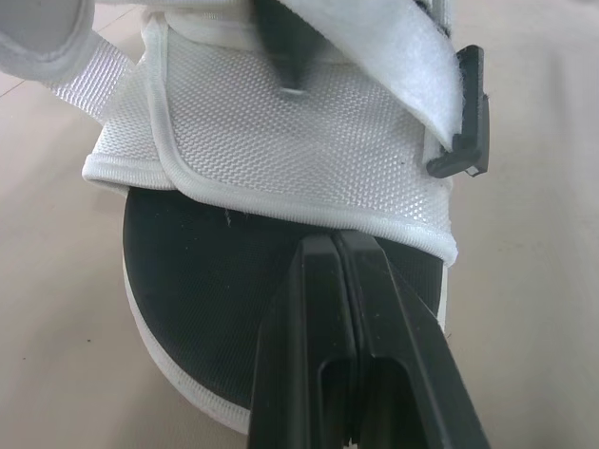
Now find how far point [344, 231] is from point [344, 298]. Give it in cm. Just about 3.2 cm.
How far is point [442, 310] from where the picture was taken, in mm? It's about 99 mm away.
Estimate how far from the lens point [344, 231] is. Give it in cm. Maybe 9.3 cm.
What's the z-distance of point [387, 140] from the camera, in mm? About 105 mm.
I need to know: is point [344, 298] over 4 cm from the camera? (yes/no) Yes
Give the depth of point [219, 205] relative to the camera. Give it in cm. Roughly 9.5 cm from the viewpoint.
